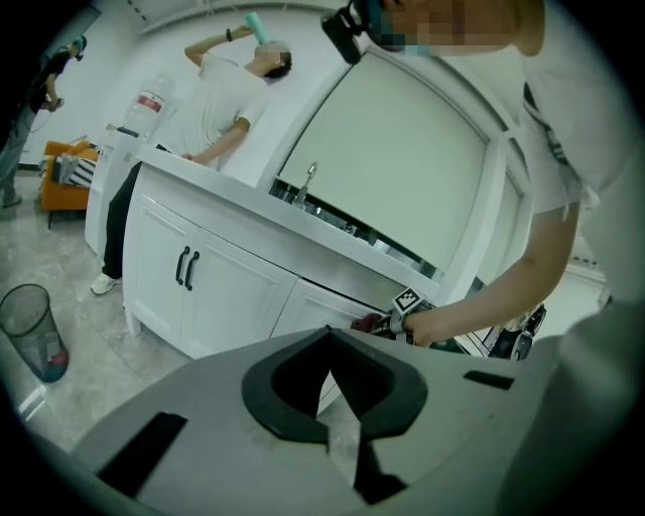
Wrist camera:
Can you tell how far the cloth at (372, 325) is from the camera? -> The depth is 39.2 centimeters.
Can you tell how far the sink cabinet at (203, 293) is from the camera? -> The depth is 35.0 centimeters.
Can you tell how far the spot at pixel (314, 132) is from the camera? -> The depth is 83.7 centimeters.
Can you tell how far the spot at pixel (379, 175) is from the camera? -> The depth is 91.0 centimeters.
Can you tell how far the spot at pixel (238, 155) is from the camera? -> The depth is 67.4 centimeters.
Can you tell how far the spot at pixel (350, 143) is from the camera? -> The depth is 86.2 centimeters.
